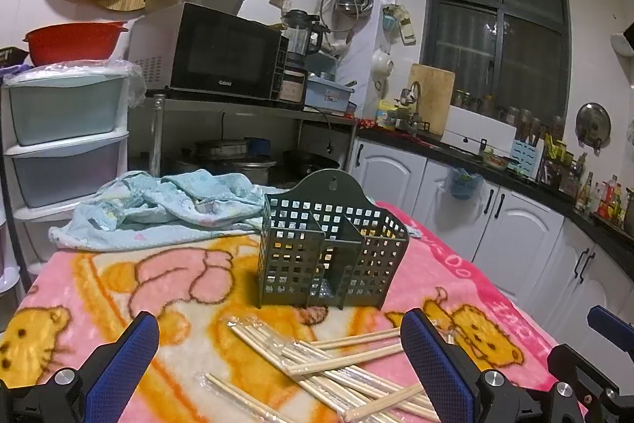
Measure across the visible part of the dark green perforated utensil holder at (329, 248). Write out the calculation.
True size ≈ 17.6 cm
Opposite edges: (332, 306), (335, 169)
Size in pixels = √((335 − 332)² + (306 − 169)²) = 137 px
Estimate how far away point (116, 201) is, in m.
0.52
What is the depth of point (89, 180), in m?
0.65
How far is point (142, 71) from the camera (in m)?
0.74
